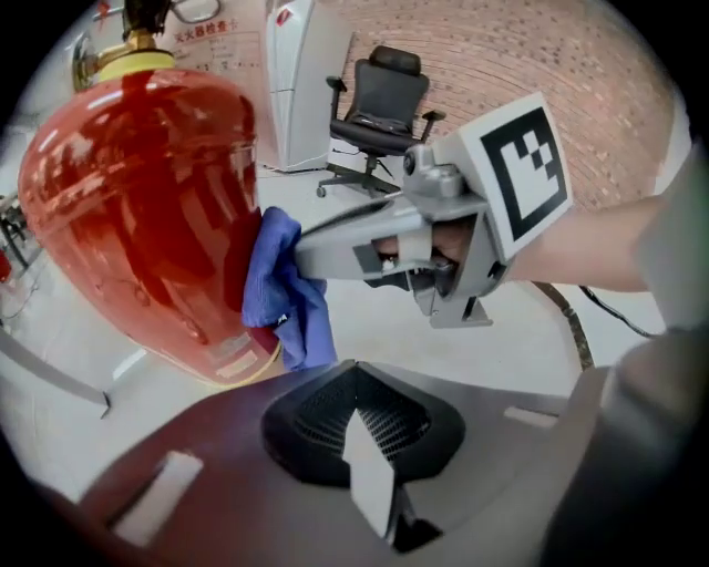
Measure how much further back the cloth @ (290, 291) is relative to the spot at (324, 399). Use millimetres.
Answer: 73 mm
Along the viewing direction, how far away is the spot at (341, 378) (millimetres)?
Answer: 72 mm
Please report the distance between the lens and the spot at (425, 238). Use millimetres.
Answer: 105 mm
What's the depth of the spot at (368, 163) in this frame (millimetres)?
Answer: 923 mm
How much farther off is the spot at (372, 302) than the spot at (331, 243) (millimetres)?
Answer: 393 mm
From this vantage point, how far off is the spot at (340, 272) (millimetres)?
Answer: 121 mm
